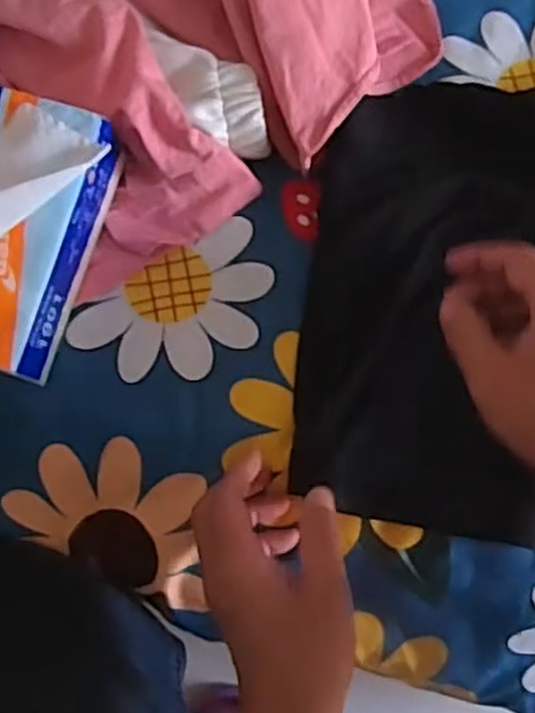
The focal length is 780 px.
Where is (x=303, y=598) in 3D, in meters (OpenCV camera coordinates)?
(0.018, 0.126, 0.405)

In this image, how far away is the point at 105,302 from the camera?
495mm

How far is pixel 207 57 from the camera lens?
0.486 meters

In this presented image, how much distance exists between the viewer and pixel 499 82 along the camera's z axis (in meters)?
0.549

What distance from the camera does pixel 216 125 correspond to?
1.597ft

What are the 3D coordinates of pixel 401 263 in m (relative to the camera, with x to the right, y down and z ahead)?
(0.083, -0.057, 0.495)

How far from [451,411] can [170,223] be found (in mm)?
212

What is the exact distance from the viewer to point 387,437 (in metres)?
0.486

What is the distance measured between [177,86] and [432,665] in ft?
1.319

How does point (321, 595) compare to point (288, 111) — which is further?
point (288, 111)

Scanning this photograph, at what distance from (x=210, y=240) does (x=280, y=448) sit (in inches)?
5.51

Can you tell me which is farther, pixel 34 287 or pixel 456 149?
pixel 456 149

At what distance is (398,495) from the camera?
19.12 inches

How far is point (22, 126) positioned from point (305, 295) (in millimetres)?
198

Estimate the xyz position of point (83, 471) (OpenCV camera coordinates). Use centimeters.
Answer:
(-11.9, 7.4, 49.6)

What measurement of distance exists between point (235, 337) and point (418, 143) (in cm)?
16.8

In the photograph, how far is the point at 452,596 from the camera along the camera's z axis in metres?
0.489

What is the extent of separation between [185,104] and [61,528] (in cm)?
28.5

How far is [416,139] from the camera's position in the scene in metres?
0.502

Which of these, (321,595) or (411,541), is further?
(411,541)

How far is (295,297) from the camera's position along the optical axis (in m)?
0.504
